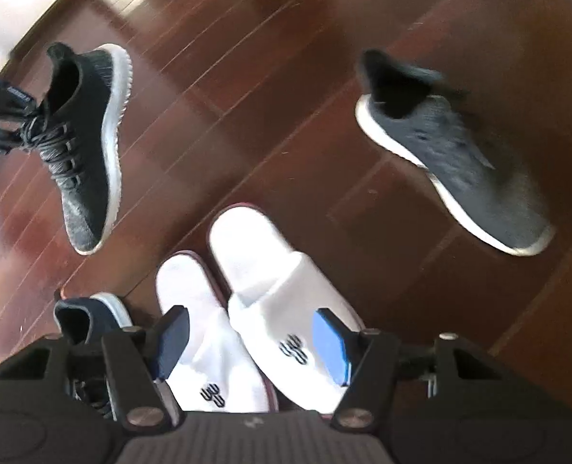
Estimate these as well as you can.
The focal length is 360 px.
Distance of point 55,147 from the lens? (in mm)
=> Estimated at 279 millimetres.
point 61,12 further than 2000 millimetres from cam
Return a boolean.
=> False
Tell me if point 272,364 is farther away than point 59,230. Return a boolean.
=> False
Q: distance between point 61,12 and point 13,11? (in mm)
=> Just about 238 millimetres.
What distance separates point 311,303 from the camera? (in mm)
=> Close to 336 millimetres.
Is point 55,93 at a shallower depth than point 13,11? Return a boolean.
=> True
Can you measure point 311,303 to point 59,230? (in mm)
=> 623 millimetres
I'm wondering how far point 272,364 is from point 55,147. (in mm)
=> Approximately 292 millimetres.
